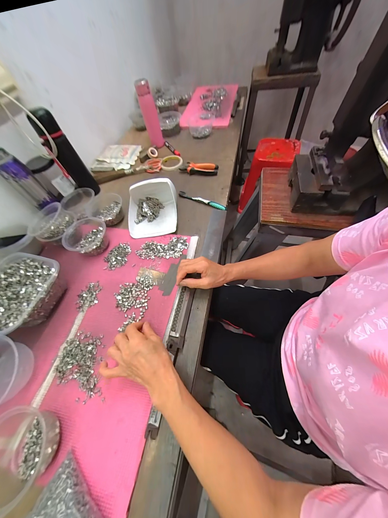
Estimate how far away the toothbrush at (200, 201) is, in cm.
57.7
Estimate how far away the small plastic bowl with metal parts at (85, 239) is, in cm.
49.4
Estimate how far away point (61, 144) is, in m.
0.526
